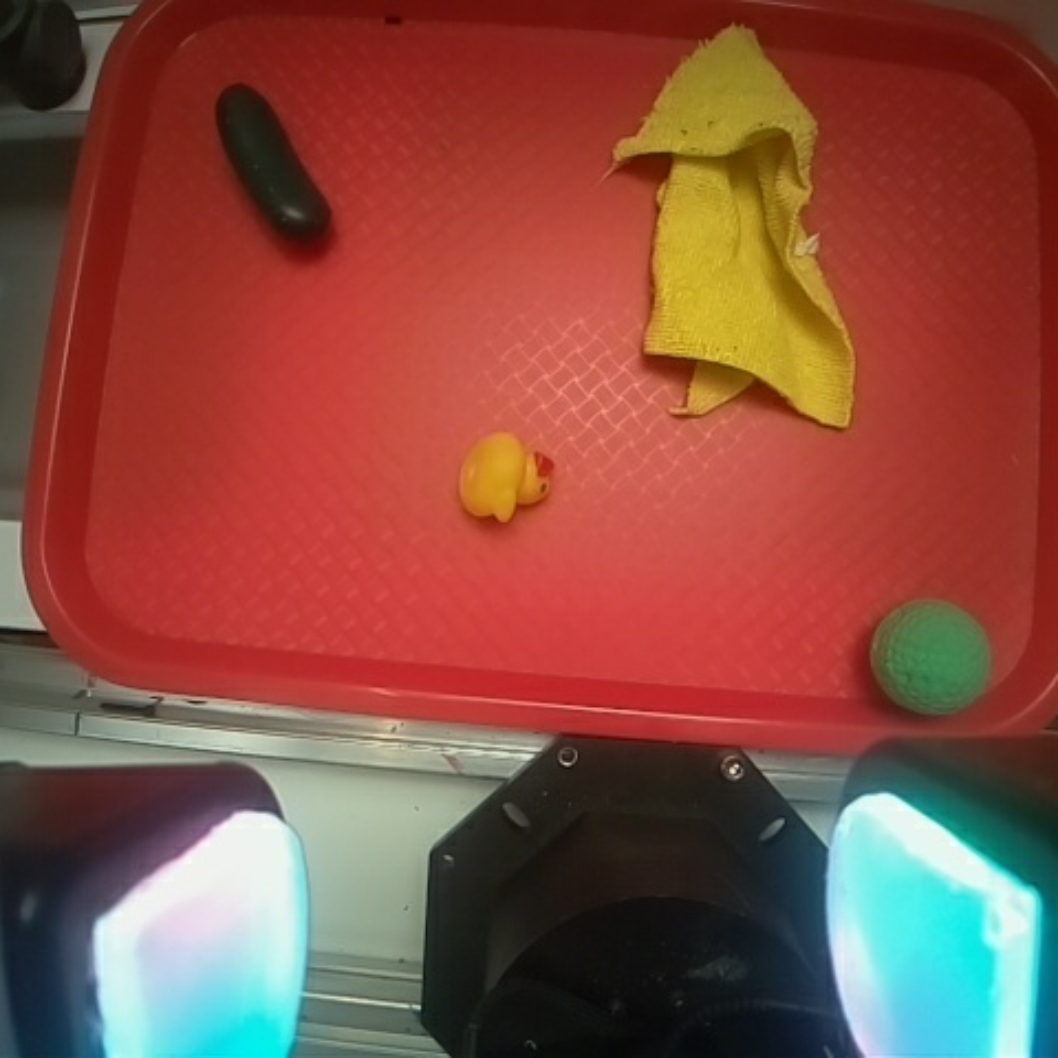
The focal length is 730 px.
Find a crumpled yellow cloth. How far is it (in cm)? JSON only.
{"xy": [743, 230], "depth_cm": 28.2}
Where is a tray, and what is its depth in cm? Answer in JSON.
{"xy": [318, 598], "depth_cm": 28.2}
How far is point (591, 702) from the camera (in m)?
0.269
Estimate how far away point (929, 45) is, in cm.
29.0
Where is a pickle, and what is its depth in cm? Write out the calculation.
Location: (272, 162)
Edges: (241, 182), (294, 151)
Size in the image = √((294 - 241)² + (182 - 151)²) = 61 px
Real size ≈ 2.4 cm
Depth = focal length · real size / size in the image = 730 · 2.4 / 61 = 28.7 cm
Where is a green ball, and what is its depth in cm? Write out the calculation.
Location: (933, 657)
Edges: (871, 657), (990, 657)
Size in the image = 990 - 871 = 119 px
Real size ≈ 4.2 cm
Depth = focal length · real size / size in the image = 730 · 4.2 / 119 = 25.8 cm
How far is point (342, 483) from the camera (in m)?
0.284
